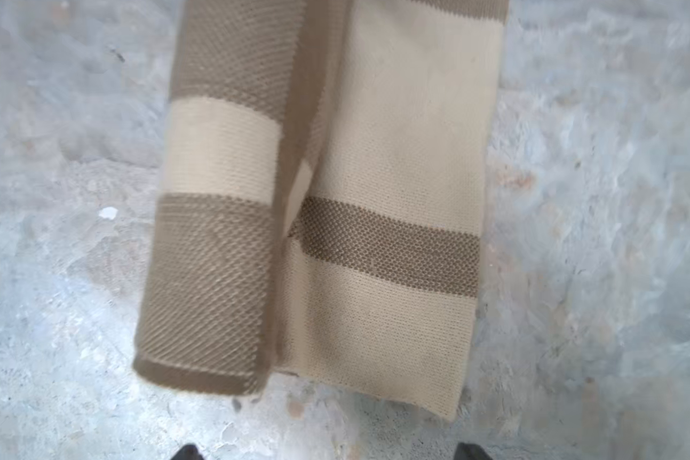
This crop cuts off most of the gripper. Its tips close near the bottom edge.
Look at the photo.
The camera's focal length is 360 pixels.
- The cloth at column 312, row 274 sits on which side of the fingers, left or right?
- left
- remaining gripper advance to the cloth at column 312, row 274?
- 11 cm
